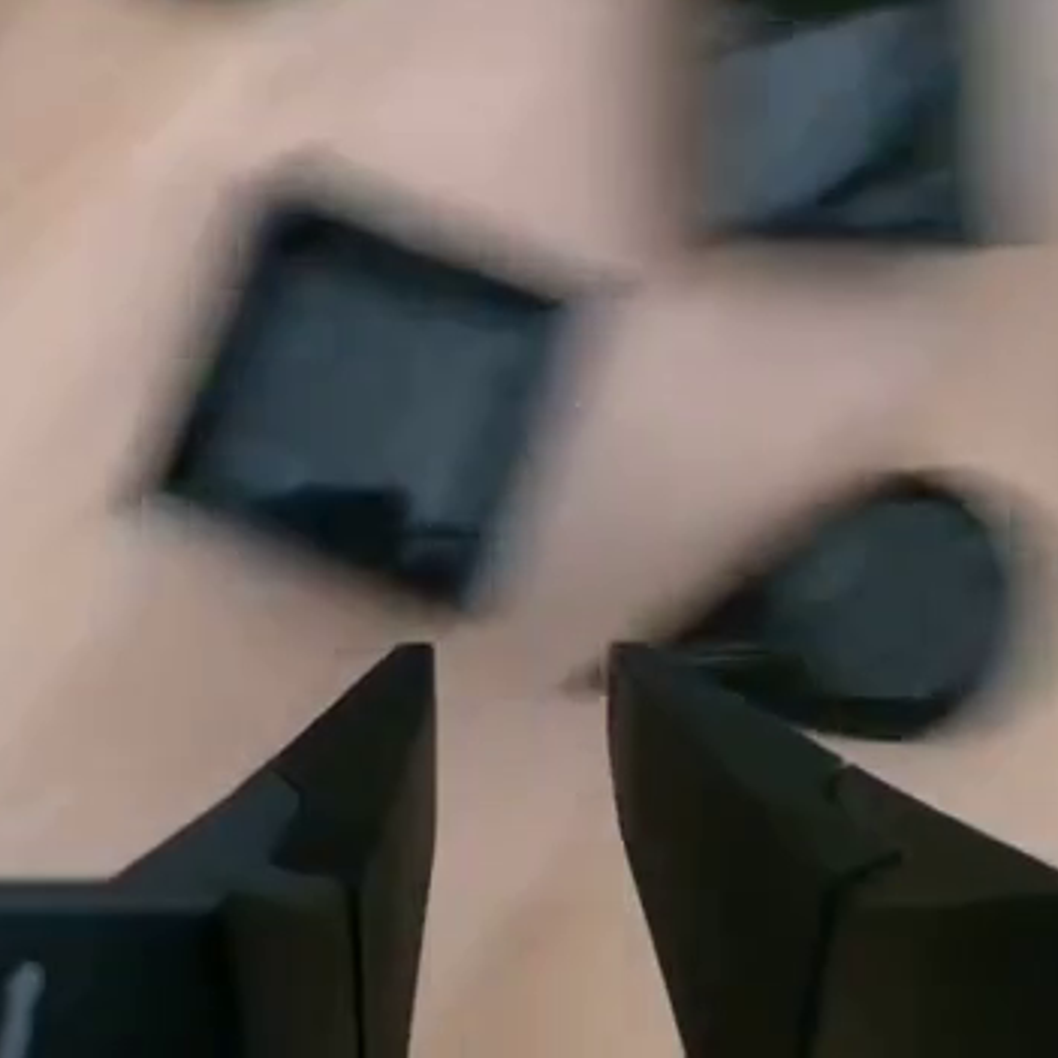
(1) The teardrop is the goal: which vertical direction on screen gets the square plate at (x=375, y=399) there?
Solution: down
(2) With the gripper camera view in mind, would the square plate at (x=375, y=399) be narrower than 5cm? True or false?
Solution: false
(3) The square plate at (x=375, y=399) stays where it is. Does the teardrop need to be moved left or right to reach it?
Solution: left
